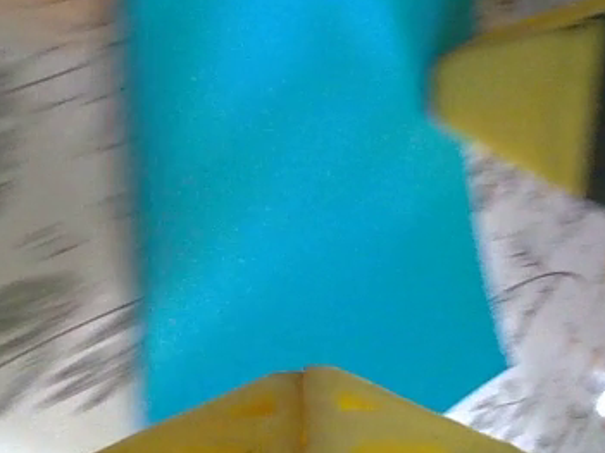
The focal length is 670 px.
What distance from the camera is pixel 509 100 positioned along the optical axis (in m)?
0.14

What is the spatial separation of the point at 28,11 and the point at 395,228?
9.7 cm

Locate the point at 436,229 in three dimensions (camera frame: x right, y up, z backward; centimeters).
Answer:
(3.4, -0.1, -17.0)

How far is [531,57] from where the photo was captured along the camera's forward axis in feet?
0.43

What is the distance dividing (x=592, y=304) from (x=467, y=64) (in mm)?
175

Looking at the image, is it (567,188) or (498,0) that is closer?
(567,188)

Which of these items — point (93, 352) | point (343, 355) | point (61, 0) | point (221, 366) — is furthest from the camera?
point (343, 355)

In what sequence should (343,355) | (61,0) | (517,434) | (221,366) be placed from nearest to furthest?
(61,0), (221,366), (343,355), (517,434)

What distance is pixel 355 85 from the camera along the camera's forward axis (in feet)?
0.44

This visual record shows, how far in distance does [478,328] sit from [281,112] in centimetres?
11.1

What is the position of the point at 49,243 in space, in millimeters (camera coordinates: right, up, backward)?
(-36, -2, -96)

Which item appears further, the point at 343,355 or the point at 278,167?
the point at 343,355

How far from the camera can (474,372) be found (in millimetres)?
209

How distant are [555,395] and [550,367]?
19 mm

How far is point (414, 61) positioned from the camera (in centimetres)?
14.5

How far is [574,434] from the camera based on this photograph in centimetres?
31.4

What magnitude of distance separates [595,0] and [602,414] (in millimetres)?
251

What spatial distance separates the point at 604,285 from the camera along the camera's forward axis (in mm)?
287

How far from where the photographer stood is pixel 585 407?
1.031 ft

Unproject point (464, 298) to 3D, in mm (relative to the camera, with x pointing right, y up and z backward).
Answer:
(45, -20, -191)

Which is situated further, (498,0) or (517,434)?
(517,434)

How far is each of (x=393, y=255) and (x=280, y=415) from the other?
0.278 ft

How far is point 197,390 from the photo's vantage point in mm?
126
